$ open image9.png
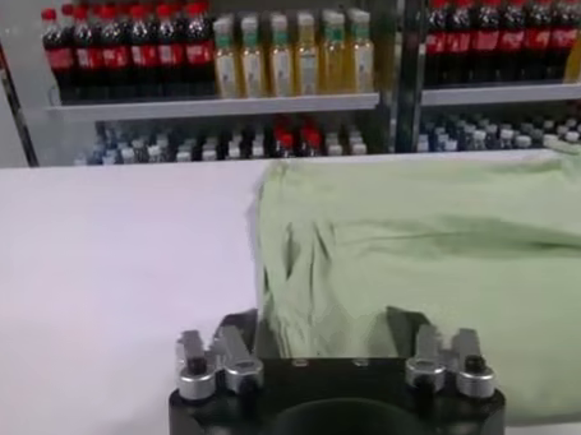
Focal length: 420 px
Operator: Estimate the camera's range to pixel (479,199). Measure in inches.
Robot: Roughly 14.4 inches from the viewpoint.
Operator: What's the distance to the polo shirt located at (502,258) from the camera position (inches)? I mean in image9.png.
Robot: Roughly 11.5 inches.
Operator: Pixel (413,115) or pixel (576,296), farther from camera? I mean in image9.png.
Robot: That's pixel (413,115).
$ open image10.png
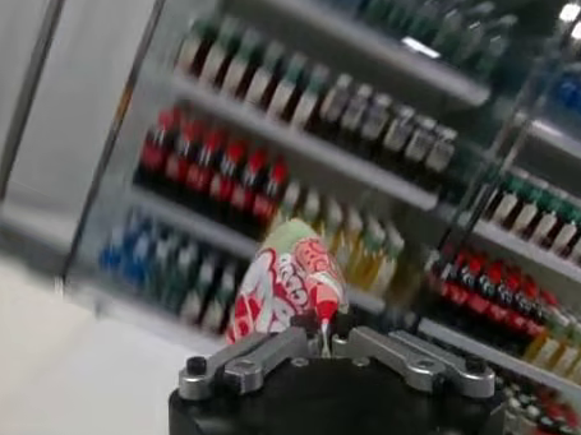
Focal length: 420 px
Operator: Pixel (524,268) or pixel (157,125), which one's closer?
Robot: Closer: pixel (157,125)
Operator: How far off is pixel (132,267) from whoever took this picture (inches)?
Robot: Roughly 49.6 inches.
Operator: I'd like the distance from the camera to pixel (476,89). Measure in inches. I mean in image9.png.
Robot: 43.4 inches, roughly.
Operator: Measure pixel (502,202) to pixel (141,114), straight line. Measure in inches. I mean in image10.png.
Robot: I get 43.4 inches.
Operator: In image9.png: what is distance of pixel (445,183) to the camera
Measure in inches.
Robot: Maybe 15.6 inches.
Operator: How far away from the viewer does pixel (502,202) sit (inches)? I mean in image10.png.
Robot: Pixel (502,202) sits about 50.3 inches away.
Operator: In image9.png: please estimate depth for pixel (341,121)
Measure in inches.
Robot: It's roughly 53.3 inches from the lens.
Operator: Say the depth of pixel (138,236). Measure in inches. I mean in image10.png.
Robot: 51.9 inches or so.
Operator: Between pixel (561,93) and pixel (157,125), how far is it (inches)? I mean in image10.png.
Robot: It's about 47.1 inches.
